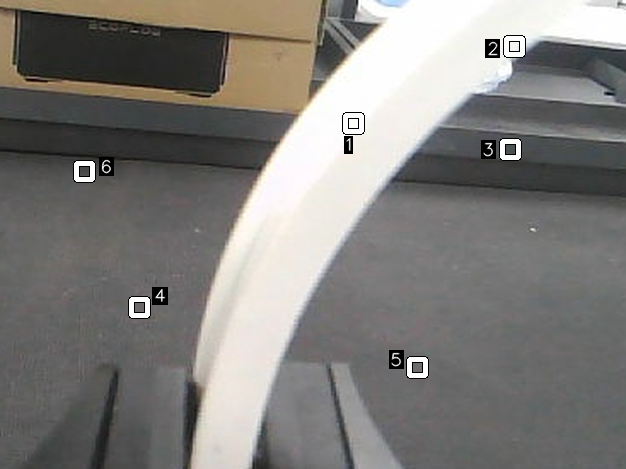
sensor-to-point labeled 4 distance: 27.9 in
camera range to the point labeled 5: 28.2 in
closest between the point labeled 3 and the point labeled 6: The point labeled 6
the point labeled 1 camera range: 3.4 in
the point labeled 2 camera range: 3.5 in
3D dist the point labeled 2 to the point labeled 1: 0.7 in
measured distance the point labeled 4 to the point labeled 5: 9.2 in
